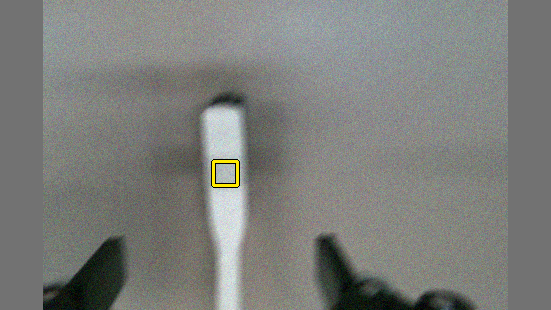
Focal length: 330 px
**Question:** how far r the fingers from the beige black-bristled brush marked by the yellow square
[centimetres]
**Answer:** 14.7 cm

